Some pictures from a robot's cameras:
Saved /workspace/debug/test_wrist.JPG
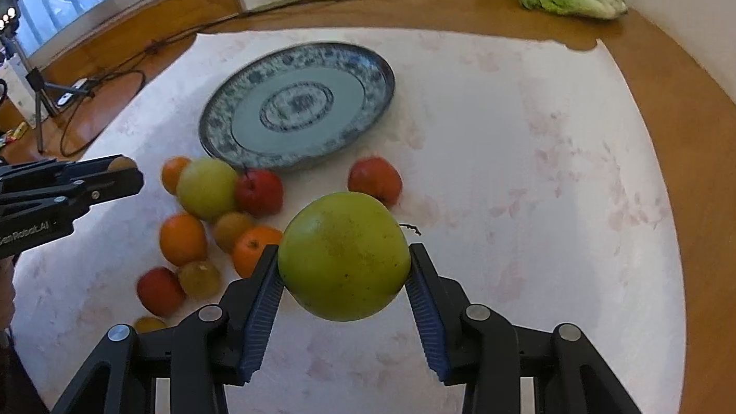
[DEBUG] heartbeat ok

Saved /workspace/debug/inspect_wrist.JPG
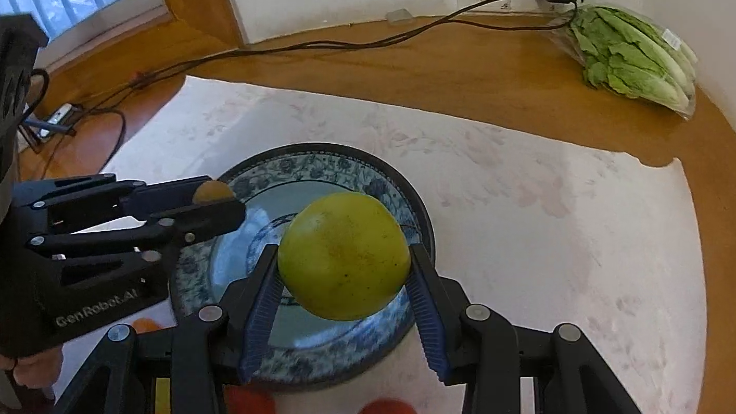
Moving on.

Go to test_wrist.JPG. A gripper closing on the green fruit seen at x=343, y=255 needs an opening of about 42 millimetres.
